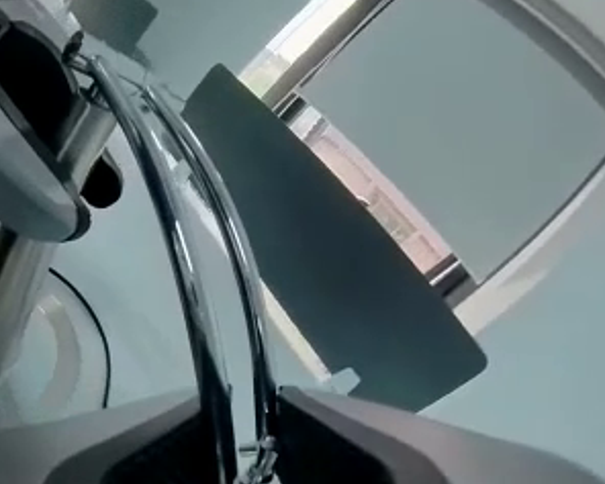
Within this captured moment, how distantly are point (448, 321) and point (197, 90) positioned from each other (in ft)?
2.334

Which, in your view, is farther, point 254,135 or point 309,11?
point 309,11

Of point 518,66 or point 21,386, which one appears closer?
point 21,386

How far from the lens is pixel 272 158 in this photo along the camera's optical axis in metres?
0.594

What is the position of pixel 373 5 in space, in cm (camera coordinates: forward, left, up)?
(78.2, -22.4, 69.6)

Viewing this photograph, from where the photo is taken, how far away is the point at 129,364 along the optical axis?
0.281 metres

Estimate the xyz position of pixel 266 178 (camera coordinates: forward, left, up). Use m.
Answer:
(0.599, 0.069, 0.126)

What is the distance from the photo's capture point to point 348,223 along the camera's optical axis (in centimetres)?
54.6

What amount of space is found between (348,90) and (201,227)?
548 mm

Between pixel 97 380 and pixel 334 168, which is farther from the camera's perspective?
pixel 334 168

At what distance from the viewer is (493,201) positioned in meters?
0.702

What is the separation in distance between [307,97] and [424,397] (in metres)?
0.788

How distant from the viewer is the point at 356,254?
54.2 centimetres

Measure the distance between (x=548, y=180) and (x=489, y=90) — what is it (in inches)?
10.36

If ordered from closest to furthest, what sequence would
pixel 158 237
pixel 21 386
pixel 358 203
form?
1. pixel 21 386
2. pixel 158 237
3. pixel 358 203

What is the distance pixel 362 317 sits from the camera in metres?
0.535

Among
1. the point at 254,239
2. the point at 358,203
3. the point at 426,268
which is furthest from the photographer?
the point at 426,268

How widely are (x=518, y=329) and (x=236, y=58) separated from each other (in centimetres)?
99.8

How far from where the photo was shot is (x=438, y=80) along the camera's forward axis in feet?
2.385

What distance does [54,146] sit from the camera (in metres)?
0.098

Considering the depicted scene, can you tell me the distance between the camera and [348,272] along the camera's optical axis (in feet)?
1.789

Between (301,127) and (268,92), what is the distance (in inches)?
9.01

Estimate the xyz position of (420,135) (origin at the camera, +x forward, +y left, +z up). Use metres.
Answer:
(0.750, -0.301, 0.267)
